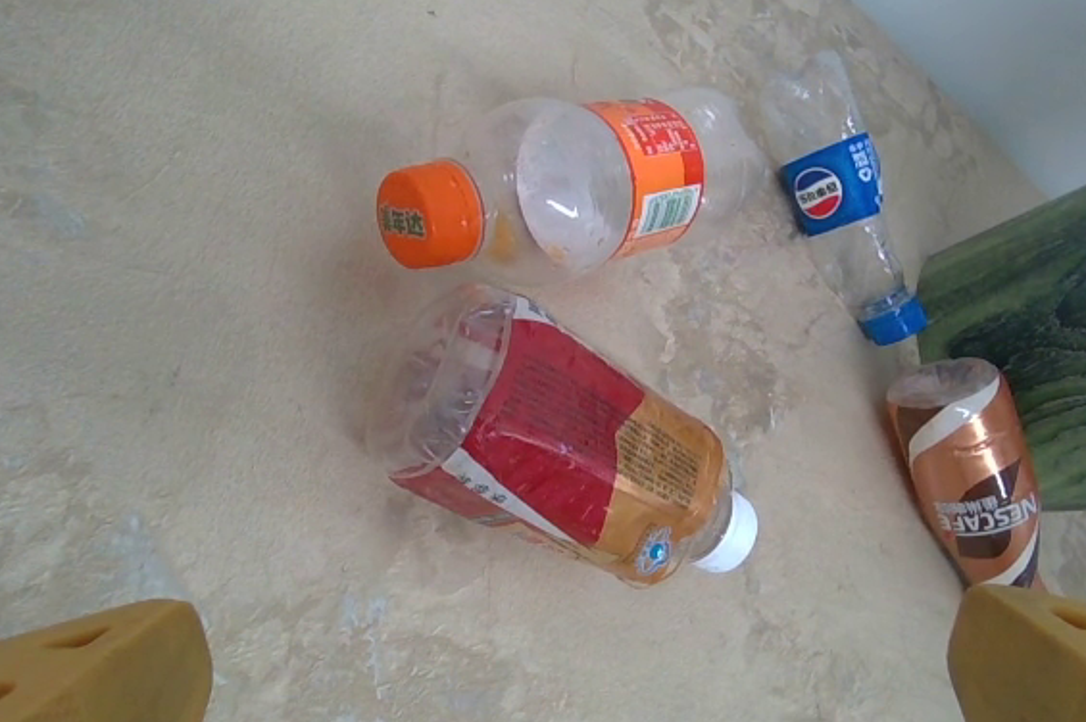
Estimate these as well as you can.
With the gripper opened to 9 centimeters, will the blue-labelled bottle at pixel [817, 141] fit between the fingers? (yes/no)
yes
real length of the blue-labelled bottle at pixel [817, 141]?
It's about 15.5 centimeters long.
